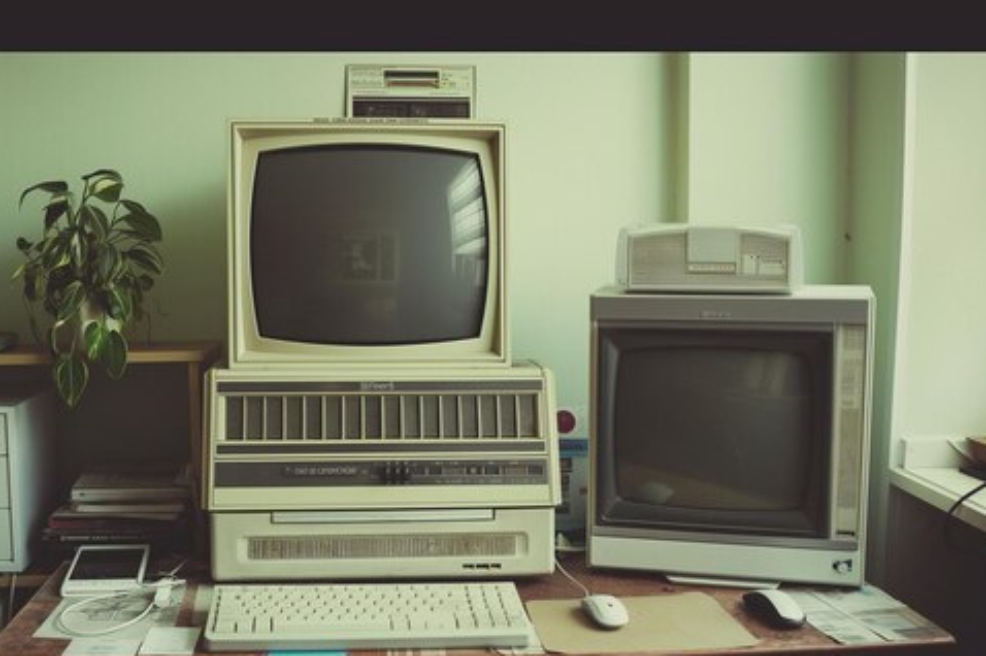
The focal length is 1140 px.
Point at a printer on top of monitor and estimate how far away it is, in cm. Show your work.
Position in the image: (710, 258)
Endpoints: (615, 258), (801, 260)
Span in the image = √((801 - 615)² + (260 - 258)²) = 186 px
Physical span ≈ 27.0 cm
Depth = focal length × physical span / span in the image = 1140 × 27.0 / 186 = 165.5 cm
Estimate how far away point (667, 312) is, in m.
1.66
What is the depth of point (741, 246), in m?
1.65
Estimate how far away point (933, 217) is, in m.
1.88
